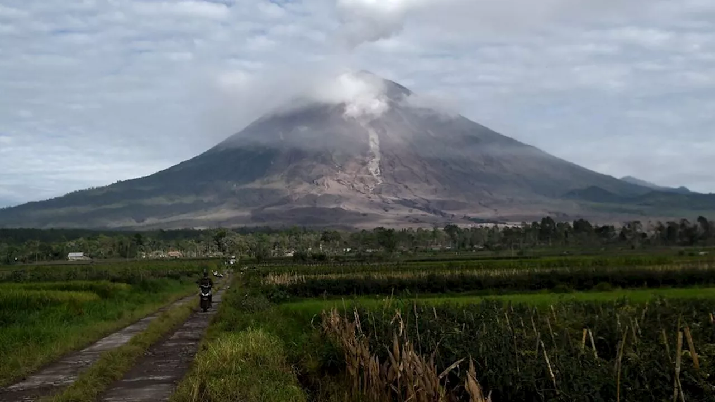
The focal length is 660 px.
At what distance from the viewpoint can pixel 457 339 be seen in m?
9.25

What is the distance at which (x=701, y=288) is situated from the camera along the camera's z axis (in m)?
30.0

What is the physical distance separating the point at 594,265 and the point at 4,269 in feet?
171

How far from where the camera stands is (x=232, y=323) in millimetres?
15539

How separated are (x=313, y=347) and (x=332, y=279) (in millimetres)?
22120

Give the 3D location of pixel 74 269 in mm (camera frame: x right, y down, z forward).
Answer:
(-21651, 5279, 50562)

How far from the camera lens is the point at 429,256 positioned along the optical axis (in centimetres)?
7788

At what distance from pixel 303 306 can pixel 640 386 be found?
16.3m

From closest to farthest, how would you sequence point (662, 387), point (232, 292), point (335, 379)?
point (662, 387) < point (335, 379) < point (232, 292)

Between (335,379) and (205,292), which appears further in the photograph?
(205,292)

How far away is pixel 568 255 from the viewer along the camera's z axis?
64375mm

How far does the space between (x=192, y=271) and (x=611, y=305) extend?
4423 cm

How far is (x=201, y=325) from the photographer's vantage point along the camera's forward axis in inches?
711

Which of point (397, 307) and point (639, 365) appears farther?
point (397, 307)

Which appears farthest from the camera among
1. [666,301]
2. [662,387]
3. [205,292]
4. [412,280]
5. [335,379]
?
[412,280]

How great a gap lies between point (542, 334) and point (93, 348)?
28.7 ft

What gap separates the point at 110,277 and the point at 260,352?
33.1 metres

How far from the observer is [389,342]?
32.3 ft

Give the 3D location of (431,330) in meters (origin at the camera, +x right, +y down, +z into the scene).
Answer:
(1.14, 1.99, 10.14)

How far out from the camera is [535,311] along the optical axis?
1384 cm

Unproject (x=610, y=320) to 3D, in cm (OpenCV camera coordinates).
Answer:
(447, 211, 1167)

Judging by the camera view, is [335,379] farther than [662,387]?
Yes

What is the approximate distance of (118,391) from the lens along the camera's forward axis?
9391 millimetres
